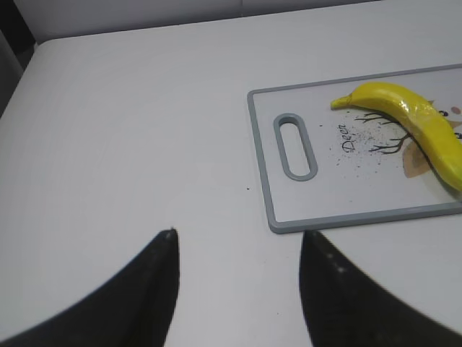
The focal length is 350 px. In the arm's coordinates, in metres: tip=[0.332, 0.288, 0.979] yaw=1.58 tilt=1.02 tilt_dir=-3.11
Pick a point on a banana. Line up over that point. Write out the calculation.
Banana: at (392, 99)
Where the gripper would land: below the picture
Offset right in the picture ≈ 0.183 m
Offset up in the picture ≈ 0.282 m
Picture right, in the arm's axes = (cos(yaw), sin(yaw)) = (cos(1.58), sin(1.58)) = (-0.009, 1.000)
Picture up, in the arm's axes = (-sin(yaw), cos(yaw)) = (-1.000, -0.009)
Move = offset right · picture right + offset up · picture up = 0.183 · (-0.009, 1.000) + 0.282 · (-1.000, -0.009) = (-0.284, 0.180) m
Target = tip + move = (0.332, 0.288) + (-0.284, 0.180) = (0.048, 0.468) m
Length of the move = √((-0.284)² + 0.180²) = 0.336 m
Lined up before moving (within 0.02 m)? 0.336 ≥ 0.02, so no
